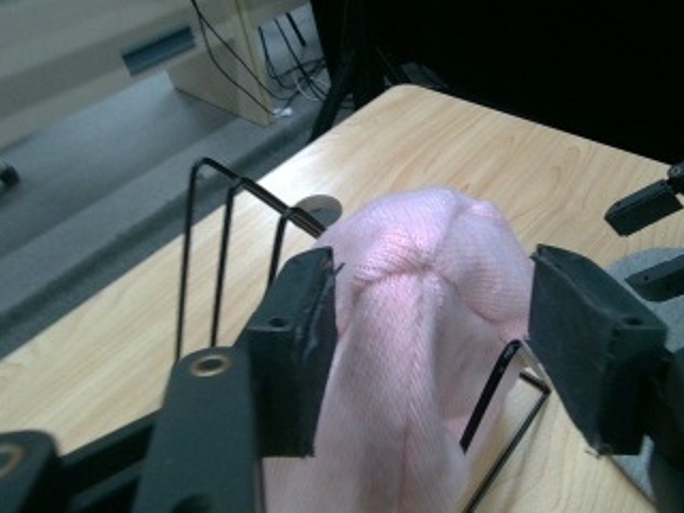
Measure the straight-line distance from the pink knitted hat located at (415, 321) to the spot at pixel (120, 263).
1.34m

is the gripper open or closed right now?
it's open, with a wide gap between the two jaws.

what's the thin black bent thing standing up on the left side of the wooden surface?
a black wire rack

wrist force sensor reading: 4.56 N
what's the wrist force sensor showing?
the wrist force sensor is showing 4.56 N.

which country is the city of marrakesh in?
morocco

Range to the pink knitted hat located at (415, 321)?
0.11m

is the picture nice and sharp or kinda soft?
it's a bit soft and grainy, without much fine detail.

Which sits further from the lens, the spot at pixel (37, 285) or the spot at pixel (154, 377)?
The spot at pixel (37, 285)

